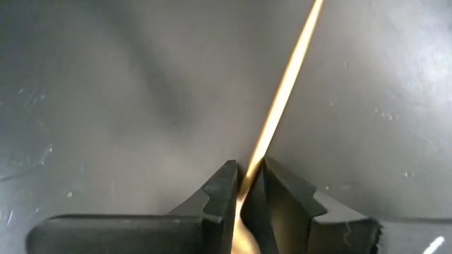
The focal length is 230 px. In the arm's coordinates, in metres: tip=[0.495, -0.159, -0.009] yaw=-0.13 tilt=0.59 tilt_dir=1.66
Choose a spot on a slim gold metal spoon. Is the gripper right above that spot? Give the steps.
Slim gold metal spoon: at (245, 244)
Where the gripper would land: (249, 169)
Error right in the image ≈ -0.001 m
Error up in the image ≈ -0.032 m
Image right, in the arm's axes = (cos(yaw), sin(yaw)) = (cos(-0.13), sin(-0.13)) = (0.992, -0.130)
Image up, in the arm's axes = (-sin(yaw), cos(yaw)) = (0.130, 0.992)
Move = error right · image right + error up · image up = -0.001 · (0.992, -0.130) + (-0.032) · (0.130, 0.992) = (-0.005, -0.032) m
New position = tip + move = (0.495, -0.159) + (-0.005, -0.032) = (0.490, -0.191) m
Length of the move = √((-0.005)² + (-0.032)²) = 0.032 m
Lined up (within 0.02 m)? 0.032 ≥ 0.02, so no
